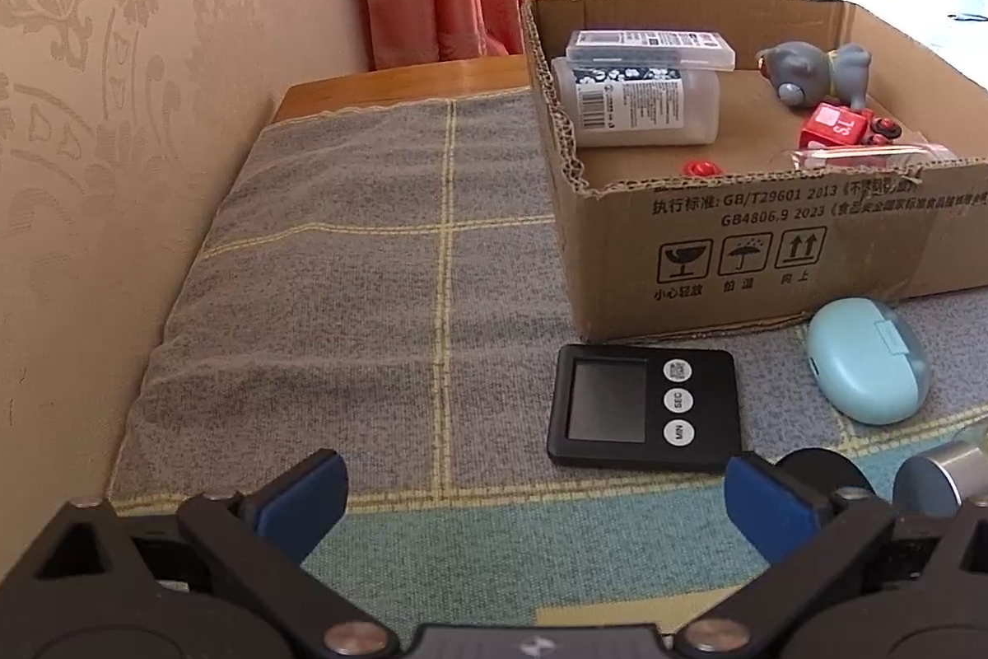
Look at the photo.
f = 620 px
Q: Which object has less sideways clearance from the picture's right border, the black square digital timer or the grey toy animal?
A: the grey toy animal
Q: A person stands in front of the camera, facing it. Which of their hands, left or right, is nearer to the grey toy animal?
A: left
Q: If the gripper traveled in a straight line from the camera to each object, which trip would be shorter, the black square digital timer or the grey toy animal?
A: the black square digital timer
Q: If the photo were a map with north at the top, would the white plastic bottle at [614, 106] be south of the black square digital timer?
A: no
